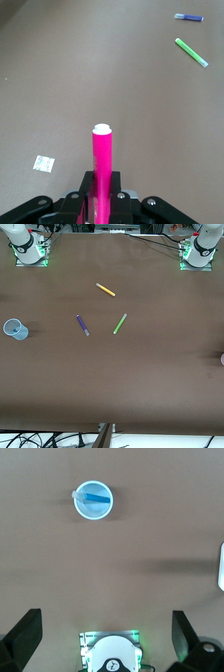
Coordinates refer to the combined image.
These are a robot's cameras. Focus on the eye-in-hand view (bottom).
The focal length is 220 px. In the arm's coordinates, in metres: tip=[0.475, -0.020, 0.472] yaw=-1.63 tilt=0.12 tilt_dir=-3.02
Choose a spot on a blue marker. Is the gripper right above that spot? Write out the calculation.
Blue marker: pixel (96, 499)
Where the gripper would land: (114, 517)
Gap right in the image ≈ -0.042 m
Gap up in the image ≈ 0.055 m
Image right, in the arm's axes = (cos(yaw), sin(yaw)) = (cos(-1.63), sin(-1.63)) = (-0.059, -0.998)
Image up, in the arm's axes = (-sin(yaw), cos(yaw)) = (0.998, -0.059)
Move = gap right * image right + gap up * image up = -0.042 * (-0.059, -0.998) + 0.055 * (0.998, -0.059) = (0.057, 0.039) m
Goal = tip + move = (0.475, -0.020) + (0.057, 0.039) = (0.532, 0.019) m
Length of the move = sqrt(0.057^2 + 0.039^2) = 0.069 m
Lined up (within 0.02 m)? 0.069 >= 0.02, so no
